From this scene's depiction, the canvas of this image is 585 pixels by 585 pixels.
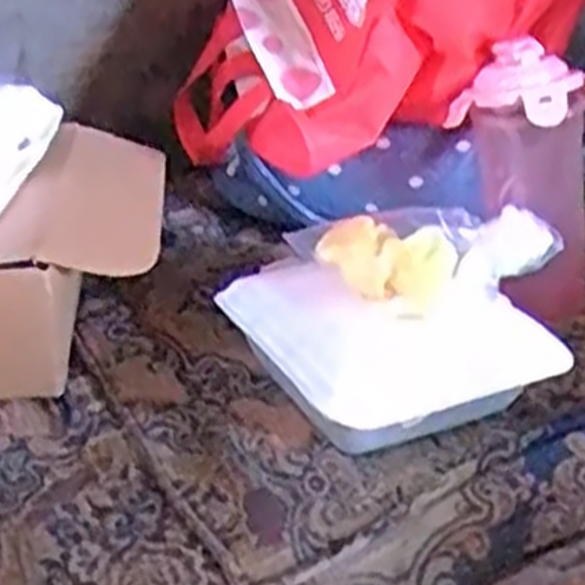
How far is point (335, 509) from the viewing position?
2.045 feet

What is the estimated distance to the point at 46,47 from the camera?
955 mm

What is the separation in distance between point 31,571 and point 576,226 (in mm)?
488

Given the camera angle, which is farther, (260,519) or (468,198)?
(468,198)

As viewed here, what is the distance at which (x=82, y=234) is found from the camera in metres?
0.710

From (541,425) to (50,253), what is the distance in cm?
33.4

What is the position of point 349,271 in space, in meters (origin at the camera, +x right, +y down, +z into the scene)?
(0.036, -0.014, 0.675)

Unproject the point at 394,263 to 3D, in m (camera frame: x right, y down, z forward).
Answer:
(0.064, -0.019, 0.666)

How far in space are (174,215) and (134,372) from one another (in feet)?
0.783

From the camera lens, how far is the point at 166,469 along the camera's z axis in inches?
26.07

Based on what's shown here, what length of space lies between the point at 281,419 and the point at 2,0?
458mm

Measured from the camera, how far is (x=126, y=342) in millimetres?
750

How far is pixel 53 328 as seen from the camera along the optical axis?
71.2 centimetres

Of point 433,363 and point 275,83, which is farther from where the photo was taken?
point 275,83

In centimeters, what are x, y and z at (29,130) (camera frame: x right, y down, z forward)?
(-18.3, -11.3, 71.3)

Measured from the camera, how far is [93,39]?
0.978 m

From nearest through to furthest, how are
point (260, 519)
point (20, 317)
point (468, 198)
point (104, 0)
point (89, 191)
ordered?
1. point (260, 519)
2. point (20, 317)
3. point (89, 191)
4. point (468, 198)
5. point (104, 0)

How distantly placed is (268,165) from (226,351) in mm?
211

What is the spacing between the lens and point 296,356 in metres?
0.663

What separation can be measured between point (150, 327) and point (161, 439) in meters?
0.106

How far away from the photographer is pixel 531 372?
0.673m

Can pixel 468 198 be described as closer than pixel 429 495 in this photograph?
No

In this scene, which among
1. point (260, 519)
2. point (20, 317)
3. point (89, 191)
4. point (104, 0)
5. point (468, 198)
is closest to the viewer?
point (260, 519)
